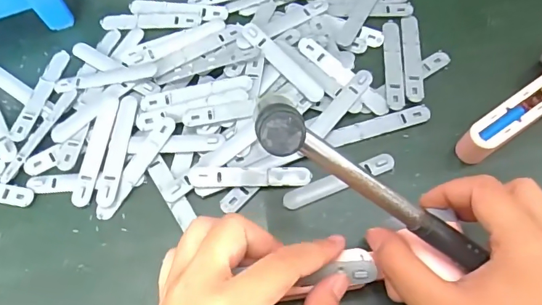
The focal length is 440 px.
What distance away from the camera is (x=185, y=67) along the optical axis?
39.3 cm

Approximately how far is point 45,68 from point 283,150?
0.30 m

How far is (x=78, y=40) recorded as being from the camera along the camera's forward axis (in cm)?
41.6

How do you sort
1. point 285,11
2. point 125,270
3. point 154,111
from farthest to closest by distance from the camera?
point 285,11 > point 154,111 > point 125,270

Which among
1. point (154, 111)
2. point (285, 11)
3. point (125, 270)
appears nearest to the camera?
point (125, 270)

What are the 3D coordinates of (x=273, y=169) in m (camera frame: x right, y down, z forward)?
(0.002, 0.014, 0.354)

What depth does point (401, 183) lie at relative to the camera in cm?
35.3

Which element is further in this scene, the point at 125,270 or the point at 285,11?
the point at 285,11

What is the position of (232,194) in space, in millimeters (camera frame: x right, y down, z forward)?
(-31, 33, 351)

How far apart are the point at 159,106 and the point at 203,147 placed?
0.05 meters

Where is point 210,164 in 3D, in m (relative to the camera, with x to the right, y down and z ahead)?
(-0.049, 0.010, 0.358)

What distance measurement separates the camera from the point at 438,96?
1.232ft

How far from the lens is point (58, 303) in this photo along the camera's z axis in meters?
0.33

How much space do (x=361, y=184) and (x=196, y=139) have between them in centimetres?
16.8

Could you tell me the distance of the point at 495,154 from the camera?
0.36 metres

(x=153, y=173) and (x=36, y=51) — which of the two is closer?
(x=153, y=173)

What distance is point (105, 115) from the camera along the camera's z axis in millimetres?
372

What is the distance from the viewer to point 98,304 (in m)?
0.33

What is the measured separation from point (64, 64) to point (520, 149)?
405 mm

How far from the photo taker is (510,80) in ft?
1.23

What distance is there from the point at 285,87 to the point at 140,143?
13.0cm

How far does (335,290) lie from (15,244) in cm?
25.0

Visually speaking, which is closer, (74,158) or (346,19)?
(74,158)
